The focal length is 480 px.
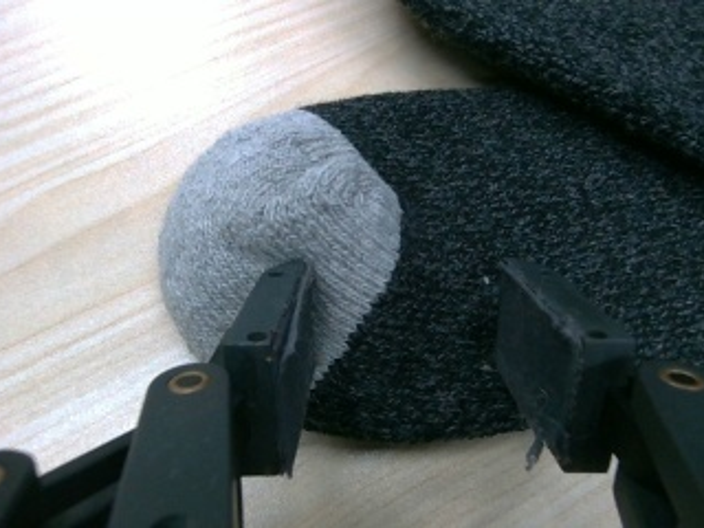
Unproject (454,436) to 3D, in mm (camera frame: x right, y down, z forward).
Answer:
(20, 34, 93)

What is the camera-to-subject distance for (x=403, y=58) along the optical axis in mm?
155

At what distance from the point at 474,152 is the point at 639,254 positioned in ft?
0.137

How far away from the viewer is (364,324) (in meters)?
0.094

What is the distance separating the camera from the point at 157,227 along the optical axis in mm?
131

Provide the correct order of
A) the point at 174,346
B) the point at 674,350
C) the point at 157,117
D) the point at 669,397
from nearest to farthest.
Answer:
1. the point at 669,397
2. the point at 674,350
3. the point at 174,346
4. the point at 157,117

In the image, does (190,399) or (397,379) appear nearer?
(190,399)

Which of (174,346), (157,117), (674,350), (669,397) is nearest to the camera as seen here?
(669,397)

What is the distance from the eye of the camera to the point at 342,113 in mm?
119

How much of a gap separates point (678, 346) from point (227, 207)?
92 millimetres

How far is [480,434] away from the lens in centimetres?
9.4

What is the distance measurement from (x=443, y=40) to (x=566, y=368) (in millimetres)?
127

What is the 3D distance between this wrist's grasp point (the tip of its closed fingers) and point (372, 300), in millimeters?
21

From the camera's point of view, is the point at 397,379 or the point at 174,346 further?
the point at 174,346

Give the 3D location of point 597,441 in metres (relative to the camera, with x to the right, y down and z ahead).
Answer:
(0.037, 0.026, 0.069)

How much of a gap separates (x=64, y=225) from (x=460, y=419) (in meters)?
0.114

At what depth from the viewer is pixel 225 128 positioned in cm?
14.4

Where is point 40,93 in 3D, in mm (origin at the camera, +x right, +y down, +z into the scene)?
(-96, -53, 150)

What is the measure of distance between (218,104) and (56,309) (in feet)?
0.241

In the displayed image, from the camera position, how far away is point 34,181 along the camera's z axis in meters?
0.137

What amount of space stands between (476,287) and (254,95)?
9.5cm

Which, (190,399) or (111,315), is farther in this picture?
(111,315)

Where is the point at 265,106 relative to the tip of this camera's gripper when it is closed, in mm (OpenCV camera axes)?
(-40, -56, 34)

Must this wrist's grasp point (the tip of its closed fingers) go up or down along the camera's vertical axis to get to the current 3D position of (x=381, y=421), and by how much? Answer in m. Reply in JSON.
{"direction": "down", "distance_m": 0.022}

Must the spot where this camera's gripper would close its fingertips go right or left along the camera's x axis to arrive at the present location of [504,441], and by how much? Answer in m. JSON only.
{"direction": "right", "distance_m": 0.019}

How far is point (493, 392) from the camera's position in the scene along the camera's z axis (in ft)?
0.298

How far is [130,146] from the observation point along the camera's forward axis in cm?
14.1
